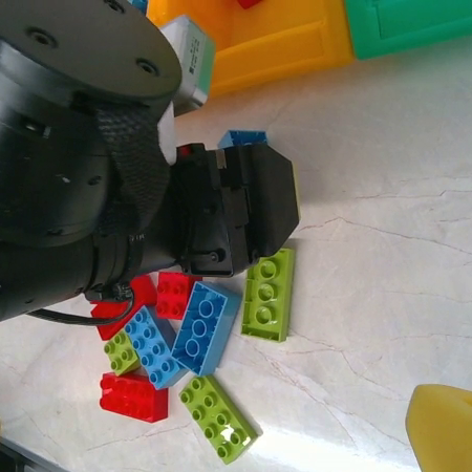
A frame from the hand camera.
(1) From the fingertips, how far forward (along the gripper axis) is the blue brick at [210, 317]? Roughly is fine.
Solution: About 18 cm
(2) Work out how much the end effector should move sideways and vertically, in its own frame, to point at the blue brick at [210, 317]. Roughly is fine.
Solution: 1 cm right and 10 cm down
